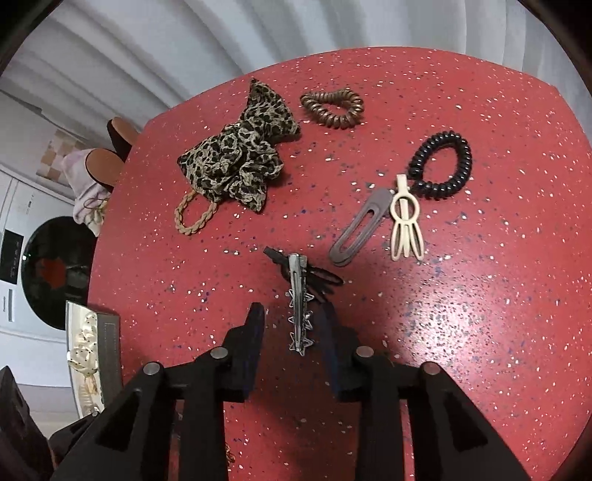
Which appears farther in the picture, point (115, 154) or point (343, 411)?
point (115, 154)

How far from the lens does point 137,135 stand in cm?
54.4

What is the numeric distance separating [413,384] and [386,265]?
78 millimetres

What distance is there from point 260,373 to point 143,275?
0.176 meters

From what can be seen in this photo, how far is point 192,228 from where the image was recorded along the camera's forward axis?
19.2 cm

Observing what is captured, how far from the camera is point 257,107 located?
160mm

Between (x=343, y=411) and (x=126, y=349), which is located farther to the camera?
(x=126, y=349)

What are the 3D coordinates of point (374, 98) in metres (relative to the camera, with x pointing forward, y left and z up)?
(0.161, -0.077, 0.140)

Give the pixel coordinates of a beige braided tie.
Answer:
(192,218)

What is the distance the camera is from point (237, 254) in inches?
6.78

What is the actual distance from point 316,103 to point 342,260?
0.133 metres

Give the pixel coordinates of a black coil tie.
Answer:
[444,166]

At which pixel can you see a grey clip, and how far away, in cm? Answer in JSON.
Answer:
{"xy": [360, 232], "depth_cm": 13.6}

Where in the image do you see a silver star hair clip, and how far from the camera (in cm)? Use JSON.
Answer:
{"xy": [299, 303], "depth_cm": 13.4}

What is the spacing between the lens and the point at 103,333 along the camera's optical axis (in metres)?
0.194

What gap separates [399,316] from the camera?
119 millimetres

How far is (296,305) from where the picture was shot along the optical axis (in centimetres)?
13.4

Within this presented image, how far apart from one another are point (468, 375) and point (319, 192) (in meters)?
0.161

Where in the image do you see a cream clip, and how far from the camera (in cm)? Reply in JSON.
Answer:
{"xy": [405, 225], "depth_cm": 12.7}

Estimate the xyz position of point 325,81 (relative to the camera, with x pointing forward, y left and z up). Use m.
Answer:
(0.189, -0.036, 0.181)

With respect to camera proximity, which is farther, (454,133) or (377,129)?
(377,129)

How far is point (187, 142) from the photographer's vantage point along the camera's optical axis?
252mm

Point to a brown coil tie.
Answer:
[333,107]
